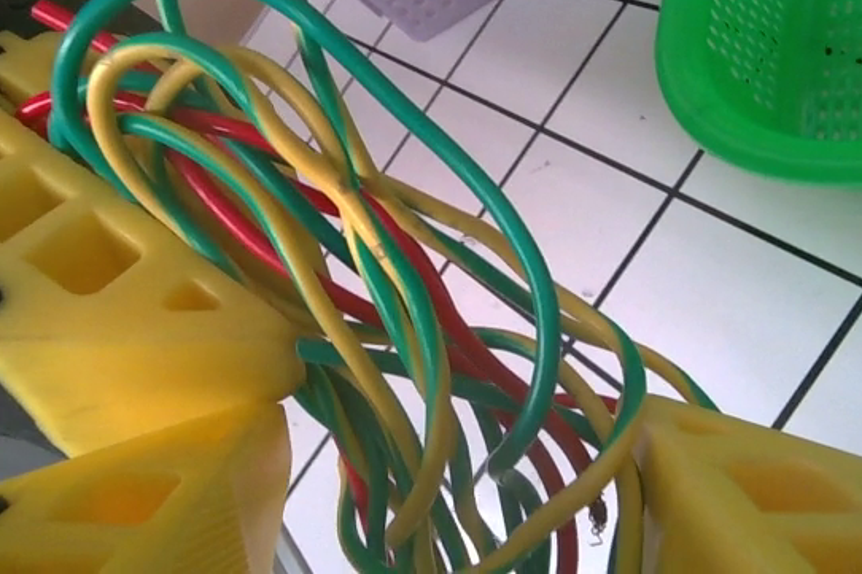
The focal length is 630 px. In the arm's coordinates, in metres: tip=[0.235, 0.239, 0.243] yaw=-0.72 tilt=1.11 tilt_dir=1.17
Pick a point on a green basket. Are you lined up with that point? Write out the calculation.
Green basket: pixel (802, 42)
Spot straight below the gripper: (449, 430)
Offset right in the picture ≈ 0.083 m
Offset up in the picture ≈ 0.213 m
Picture right, in the arm's axes = (cos(yaw), sin(yaw)) = (cos(-0.72), sin(-0.72)) = (0.752, -0.659)
Picture up, in the arm's axes = (-sin(yaw), cos(yaw)) = (0.659, 0.752)
Move = offset right * picture right + offset up * picture up = 0.083 * (0.752, -0.659) + 0.213 * (0.659, 0.752) = (0.203, 0.105) m
New position = tip + move = (0.235, 0.239) + (0.203, 0.105) = (0.438, 0.344) m
Distance to move = sqrt(0.203^2 + 0.105^2) = 0.229 m
Lined up (within 0.02 m)? 0.229 >= 0.02, so no
